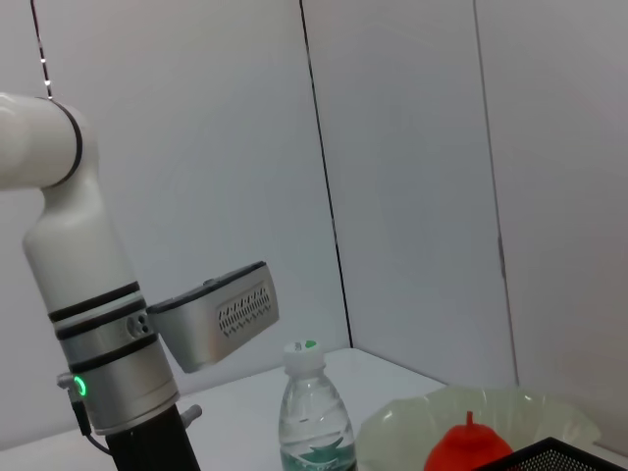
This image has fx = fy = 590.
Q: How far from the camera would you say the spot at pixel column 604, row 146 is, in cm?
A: The spot at pixel column 604, row 146 sits about 51.7 centimetres away.
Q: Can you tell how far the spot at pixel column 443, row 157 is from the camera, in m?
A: Roughly 0.715 metres from the viewpoint.
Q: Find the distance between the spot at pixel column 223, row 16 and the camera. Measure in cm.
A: Roughly 91.2 centimetres from the viewpoint.
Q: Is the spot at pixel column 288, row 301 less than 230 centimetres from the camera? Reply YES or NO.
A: YES.
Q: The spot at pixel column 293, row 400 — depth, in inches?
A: About 18.4 inches.
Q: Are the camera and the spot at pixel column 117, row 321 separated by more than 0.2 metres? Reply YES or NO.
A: YES.
